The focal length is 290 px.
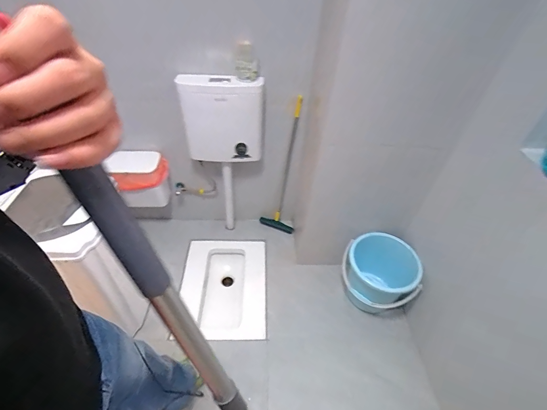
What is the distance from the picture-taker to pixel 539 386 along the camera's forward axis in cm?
87.3

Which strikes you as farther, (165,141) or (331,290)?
(331,290)

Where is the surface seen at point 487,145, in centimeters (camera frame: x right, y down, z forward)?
(76.2, -21.2, 103.8)

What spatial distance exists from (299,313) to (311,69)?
112.8 cm

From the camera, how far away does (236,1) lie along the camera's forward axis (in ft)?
3.863

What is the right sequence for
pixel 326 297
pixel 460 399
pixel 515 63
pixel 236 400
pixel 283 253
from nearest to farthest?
pixel 236 400 → pixel 515 63 → pixel 460 399 → pixel 326 297 → pixel 283 253

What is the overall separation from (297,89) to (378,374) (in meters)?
1.240

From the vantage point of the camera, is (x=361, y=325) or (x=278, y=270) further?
(x=278, y=270)

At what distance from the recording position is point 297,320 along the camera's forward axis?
1.440 metres

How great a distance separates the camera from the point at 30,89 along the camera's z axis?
0.156 m

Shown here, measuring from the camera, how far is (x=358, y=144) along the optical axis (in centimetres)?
119.3

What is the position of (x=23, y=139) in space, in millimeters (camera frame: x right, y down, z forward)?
(-139, -36, 162)

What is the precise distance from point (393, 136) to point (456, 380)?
35.80 inches

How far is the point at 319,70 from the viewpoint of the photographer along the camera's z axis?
1.140m

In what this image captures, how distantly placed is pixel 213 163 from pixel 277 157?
32.2cm

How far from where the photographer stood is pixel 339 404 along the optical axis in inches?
43.68

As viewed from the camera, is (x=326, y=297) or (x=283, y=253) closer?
(x=326, y=297)

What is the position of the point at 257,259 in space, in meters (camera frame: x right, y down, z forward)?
(-0.089, 0.308, 1.660)

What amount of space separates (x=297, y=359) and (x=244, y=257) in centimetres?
61.9

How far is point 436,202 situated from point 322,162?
1.625ft

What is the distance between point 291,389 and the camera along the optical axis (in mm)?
1142

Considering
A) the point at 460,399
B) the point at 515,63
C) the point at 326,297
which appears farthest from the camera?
the point at 326,297

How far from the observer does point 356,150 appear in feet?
3.947
